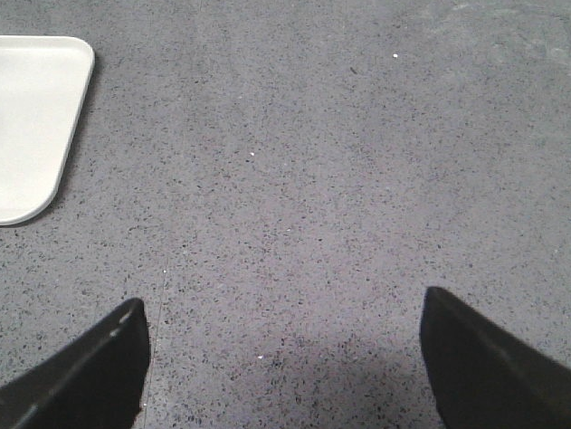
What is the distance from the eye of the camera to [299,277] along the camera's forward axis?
0.342 m

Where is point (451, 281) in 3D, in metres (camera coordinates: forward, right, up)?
(0.346, 0.127, -0.052)

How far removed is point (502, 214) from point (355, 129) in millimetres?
148

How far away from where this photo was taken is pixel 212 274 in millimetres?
340

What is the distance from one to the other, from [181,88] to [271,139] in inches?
4.37

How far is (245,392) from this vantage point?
0.976 feet

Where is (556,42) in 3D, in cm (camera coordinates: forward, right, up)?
(50.9, 30.7, 19.5)

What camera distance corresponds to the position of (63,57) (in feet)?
1.490

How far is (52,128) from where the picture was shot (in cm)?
40.4

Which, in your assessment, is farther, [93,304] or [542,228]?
[542,228]

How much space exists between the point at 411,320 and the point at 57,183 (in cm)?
29.9

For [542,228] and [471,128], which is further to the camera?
[471,128]

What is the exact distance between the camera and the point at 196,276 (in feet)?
1.109

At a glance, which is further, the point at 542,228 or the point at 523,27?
the point at 523,27

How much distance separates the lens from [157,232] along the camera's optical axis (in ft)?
1.169

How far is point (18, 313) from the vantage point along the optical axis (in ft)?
1.041

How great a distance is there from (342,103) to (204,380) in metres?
0.285

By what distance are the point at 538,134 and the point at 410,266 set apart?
0.668 ft

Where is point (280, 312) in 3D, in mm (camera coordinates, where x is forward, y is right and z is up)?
(327, -4, -72)

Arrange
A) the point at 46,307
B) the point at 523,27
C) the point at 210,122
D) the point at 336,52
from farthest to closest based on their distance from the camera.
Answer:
the point at 523,27 > the point at 336,52 > the point at 210,122 > the point at 46,307

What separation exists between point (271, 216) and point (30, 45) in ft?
1.047

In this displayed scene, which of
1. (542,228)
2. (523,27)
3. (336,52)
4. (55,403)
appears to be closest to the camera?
(55,403)

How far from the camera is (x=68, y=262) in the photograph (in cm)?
34.0
